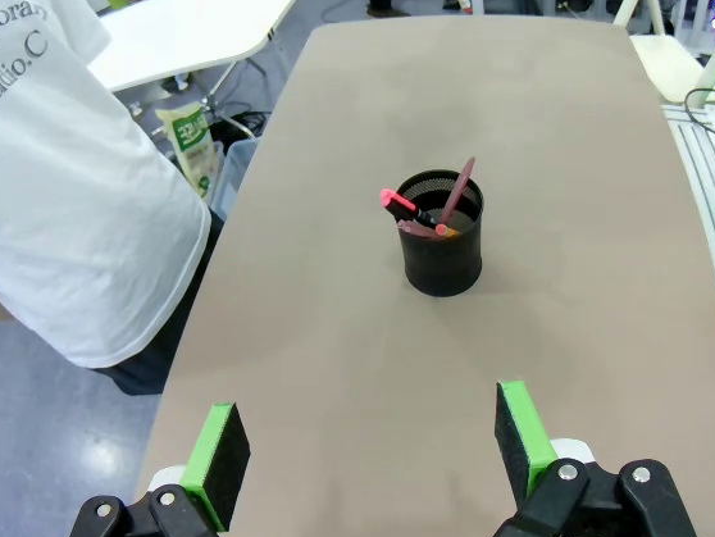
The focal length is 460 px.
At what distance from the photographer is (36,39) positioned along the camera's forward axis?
1.303 ft

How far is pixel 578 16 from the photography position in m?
2.006

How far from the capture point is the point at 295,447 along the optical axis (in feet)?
1.364

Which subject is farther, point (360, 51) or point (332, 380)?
point (360, 51)

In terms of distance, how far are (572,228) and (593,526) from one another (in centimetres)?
44.7

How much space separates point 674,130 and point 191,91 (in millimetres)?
2728

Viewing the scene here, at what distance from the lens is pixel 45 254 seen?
1.570 feet

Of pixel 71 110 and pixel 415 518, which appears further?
pixel 71 110

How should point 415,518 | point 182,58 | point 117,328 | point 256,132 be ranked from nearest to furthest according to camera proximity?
point 415,518 < point 117,328 < point 182,58 < point 256,132

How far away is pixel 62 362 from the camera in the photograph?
1752 mm

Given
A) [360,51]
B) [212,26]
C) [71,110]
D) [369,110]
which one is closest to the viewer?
[71,110]

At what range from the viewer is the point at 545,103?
59.9 centimetres

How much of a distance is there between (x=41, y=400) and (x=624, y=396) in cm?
214.6

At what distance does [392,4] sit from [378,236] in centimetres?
284.7

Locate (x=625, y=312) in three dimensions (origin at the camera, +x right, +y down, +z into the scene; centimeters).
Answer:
(27.1, 4.3, 41.5)

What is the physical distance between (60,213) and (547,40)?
30.85 inches

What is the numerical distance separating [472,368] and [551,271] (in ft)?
0.451

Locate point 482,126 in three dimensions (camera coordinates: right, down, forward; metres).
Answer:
(0.169, -0.193, 0.595)

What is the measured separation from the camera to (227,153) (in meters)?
2.094

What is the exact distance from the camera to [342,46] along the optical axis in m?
0.778

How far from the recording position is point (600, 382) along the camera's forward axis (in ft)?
1.264

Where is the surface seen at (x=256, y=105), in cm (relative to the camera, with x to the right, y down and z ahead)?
(-55.2, -89.2, 240.4)
